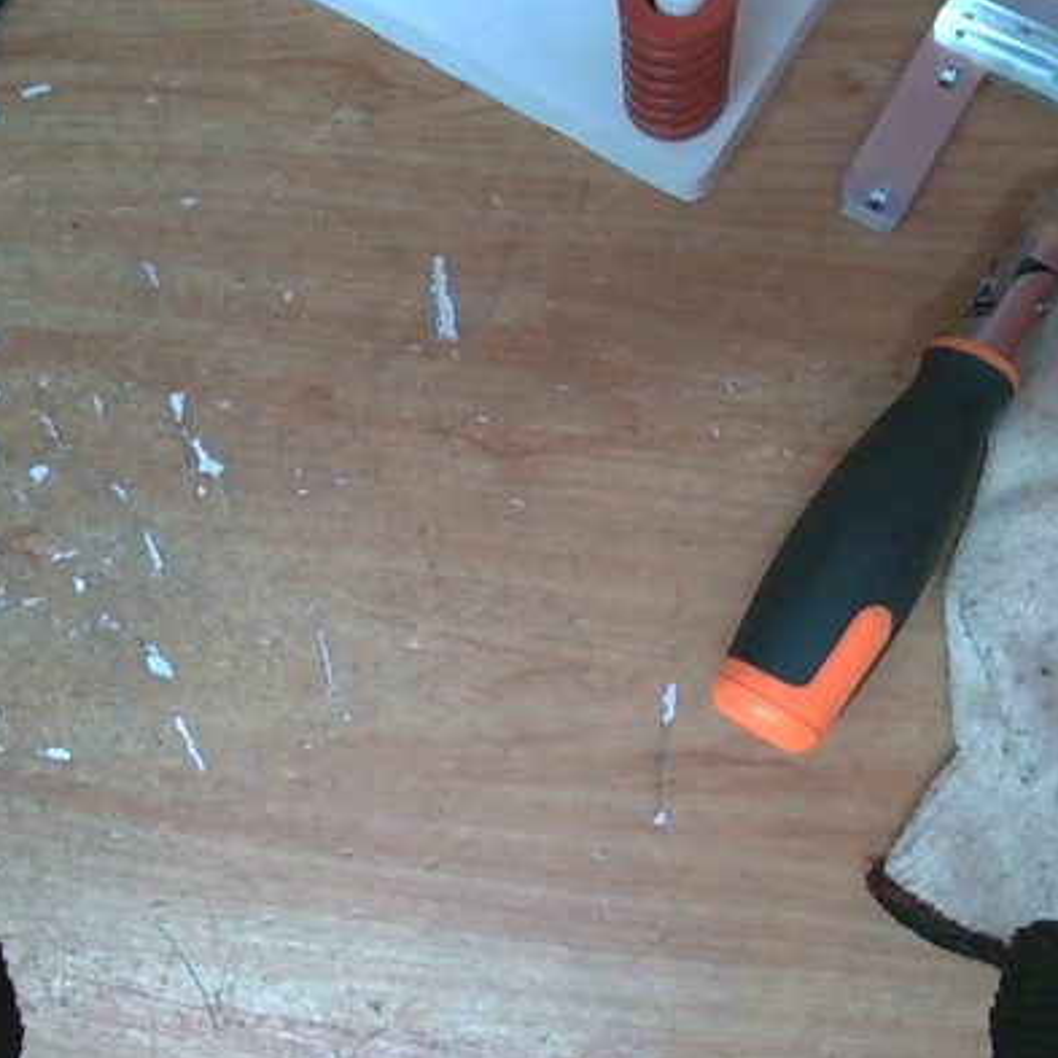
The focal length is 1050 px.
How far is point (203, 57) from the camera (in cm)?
33.6
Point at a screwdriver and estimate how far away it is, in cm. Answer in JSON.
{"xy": [868, 553], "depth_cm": 26.8}
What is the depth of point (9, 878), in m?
0.334
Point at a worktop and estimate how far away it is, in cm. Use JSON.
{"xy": [316, 782], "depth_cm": 32.2}
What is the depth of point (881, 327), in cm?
30.4
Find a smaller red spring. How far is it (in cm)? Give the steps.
Pixel: (679, 55)
Edges: (623, 56), (730, 56)
Size in the image = 730 - 623 = 107 px
True size ≈ 2.7 cm
Distance from the camera = focal length · true size / size in the image = 1050 · 2.7 / 107 = 26.5 cm
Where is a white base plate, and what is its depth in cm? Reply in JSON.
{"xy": [529, 28], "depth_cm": 30.7}
